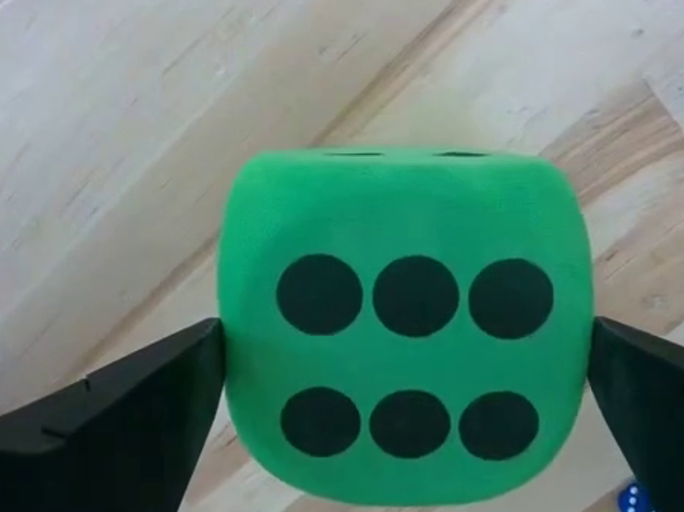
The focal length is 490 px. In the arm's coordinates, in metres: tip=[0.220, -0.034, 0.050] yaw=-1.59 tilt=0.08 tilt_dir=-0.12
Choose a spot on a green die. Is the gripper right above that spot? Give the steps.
Green die: at (403, 344)
Going straight down, the gripper lands at: (408, 334)
Gap right in the image ≈ -0.002 m
Gap up in the image ≈ 0.003 m
Image right, in the arm's axes = (cos(yaw), sin(yaw)) = (cos(-1.59), sin(-1.59)) = (-0.019, -1.000)
Image up, in the arm's axes = (-sin(yaw), cos(yaw)) = (1.000, -0.019)
Move = gap right × image right + gap up × image up = -0.002 × (-0.019, -1.000) + 0.003 × (1.000, -0.019) = (0.003, 0.002) m
New position = tip + move = (0.220, -0.034) + (0.003, 0.002) = (0.223, -0.032) m
Distance to move = √(0.003² + 0.002²) = 0.004 m
Lined up (within 0.02 m)? 0.004 < 0.02, so yes
